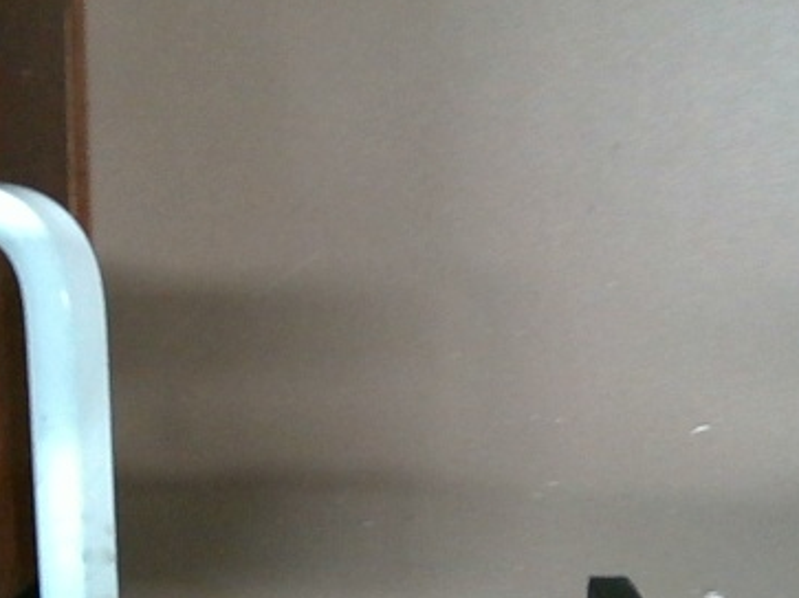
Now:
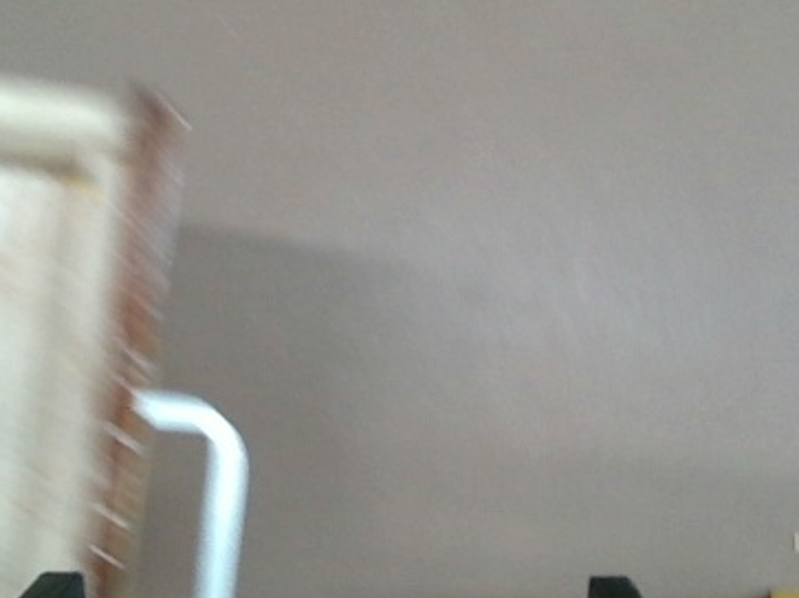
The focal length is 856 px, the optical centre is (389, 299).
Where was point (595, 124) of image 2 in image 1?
out of view
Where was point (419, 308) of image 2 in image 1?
out of view
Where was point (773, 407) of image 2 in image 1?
out of view
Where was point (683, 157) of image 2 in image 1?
out of view
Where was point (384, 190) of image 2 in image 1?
out of view
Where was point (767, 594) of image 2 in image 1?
out of view
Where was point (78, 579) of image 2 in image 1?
on the gripper
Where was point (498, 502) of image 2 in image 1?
out of view
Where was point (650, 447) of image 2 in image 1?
out of view
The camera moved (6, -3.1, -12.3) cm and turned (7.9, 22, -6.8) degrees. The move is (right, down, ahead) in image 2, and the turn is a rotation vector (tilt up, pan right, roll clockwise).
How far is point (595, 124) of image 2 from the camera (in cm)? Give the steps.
In image 1: out of view, so can't triangulate
Estimated depth ~ 44.8 cm
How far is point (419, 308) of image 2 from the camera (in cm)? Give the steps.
In image 1: out of view, so can't triangulate
Estimated depth ~ 42.2 cm
